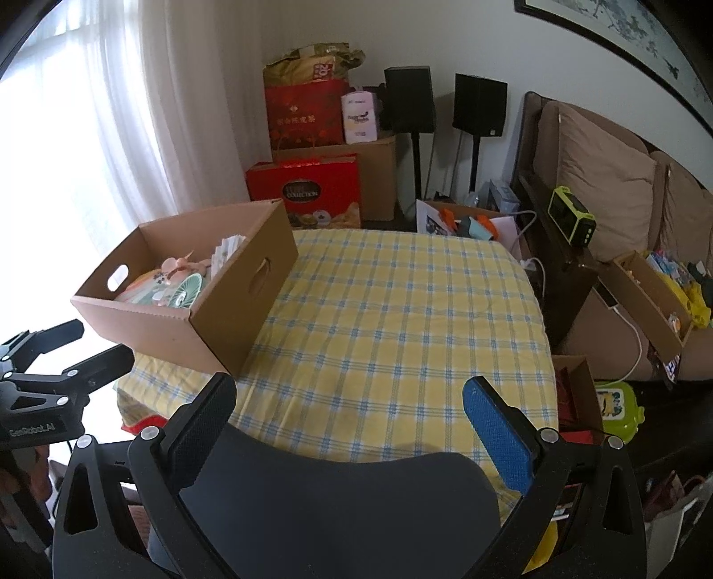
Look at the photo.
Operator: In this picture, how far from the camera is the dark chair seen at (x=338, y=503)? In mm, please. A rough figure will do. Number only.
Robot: 168
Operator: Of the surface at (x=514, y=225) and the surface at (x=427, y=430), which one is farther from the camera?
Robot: surface at (x=514, y=225)
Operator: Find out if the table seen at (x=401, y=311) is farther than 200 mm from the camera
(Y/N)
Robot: Y.
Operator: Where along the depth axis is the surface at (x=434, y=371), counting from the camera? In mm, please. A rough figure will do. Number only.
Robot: 291
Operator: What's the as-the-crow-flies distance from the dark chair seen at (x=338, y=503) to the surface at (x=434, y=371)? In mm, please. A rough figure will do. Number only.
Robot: 178
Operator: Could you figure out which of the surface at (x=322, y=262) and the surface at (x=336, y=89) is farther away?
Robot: surface at (x=336, y=89)
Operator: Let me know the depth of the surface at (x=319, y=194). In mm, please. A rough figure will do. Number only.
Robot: 746
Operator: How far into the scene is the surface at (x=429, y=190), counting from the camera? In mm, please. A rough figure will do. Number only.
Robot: 1134
